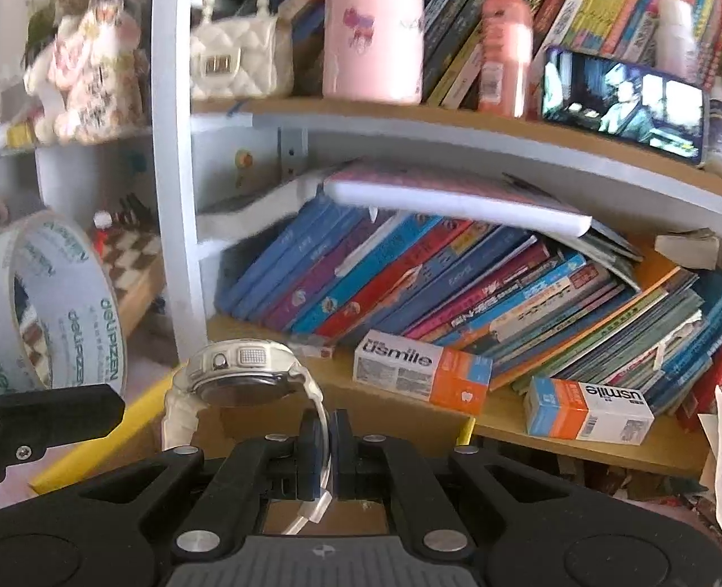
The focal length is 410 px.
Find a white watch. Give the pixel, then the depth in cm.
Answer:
(245, 378), 13.0 cm

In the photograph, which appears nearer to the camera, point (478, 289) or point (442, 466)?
point (442, 466)

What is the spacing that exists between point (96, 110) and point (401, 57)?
0.363 meters

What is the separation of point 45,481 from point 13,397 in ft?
0.599

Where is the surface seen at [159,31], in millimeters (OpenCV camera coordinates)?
(-200, -277, 338)

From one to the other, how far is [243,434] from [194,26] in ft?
1.438

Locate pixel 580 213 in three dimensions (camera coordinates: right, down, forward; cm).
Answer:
(17.6, -6.5, 30.0)

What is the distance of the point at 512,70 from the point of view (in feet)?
0.973

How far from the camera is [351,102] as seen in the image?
0.336m

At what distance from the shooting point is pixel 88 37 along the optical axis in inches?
13.80

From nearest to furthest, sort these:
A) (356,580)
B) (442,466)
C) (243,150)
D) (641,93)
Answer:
(356,580), (442,466), (641,93), (243,150)

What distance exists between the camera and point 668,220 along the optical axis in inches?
18.12

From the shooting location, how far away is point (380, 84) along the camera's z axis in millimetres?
308

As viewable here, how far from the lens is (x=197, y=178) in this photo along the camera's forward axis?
0.474 metres

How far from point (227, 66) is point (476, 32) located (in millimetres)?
245

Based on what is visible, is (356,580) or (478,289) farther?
(478,289)

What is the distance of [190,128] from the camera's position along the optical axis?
392mm

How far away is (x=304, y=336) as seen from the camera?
0.517 metres
